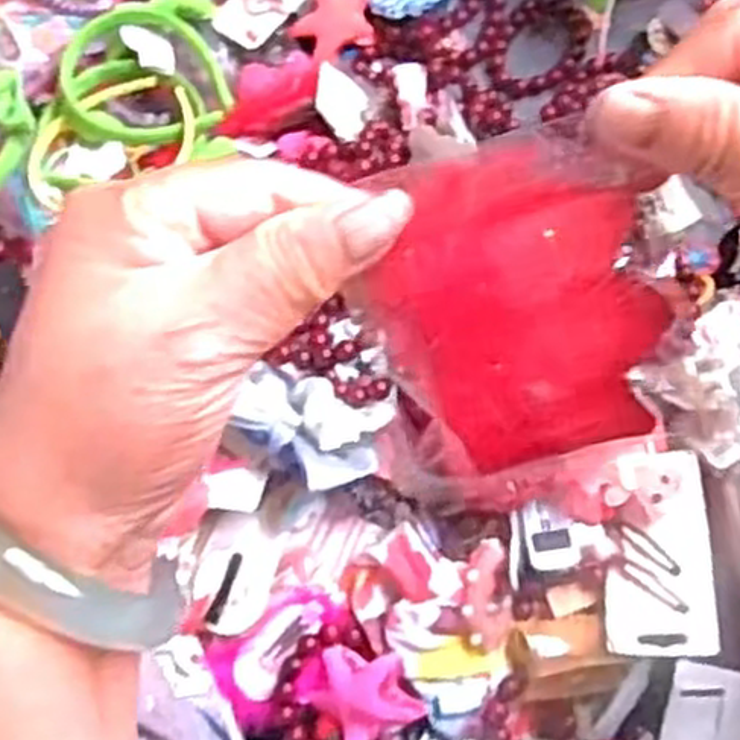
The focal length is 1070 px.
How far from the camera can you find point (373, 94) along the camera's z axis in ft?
2.768

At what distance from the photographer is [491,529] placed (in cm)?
71.9

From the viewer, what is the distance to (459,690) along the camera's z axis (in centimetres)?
70.3

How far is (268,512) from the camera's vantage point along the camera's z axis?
28.69 inches

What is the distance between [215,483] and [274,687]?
0.133 meters

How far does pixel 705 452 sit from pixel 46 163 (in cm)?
52.7

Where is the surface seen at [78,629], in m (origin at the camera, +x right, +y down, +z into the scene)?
(-0.066, 0.058, 0.259)

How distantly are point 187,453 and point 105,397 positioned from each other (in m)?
0.024

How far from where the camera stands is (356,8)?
858 millimetres

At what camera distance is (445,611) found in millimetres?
693

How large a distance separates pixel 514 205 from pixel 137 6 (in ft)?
2.225

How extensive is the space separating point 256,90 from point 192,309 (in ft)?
2.113

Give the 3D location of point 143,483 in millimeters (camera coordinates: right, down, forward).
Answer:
(-50, 25, 250)

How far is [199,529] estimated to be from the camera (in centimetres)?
74.7

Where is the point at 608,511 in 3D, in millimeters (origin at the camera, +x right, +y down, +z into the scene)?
(156, 90, 704)

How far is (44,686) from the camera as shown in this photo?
0.258 metres

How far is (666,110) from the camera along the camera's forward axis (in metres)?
0.225
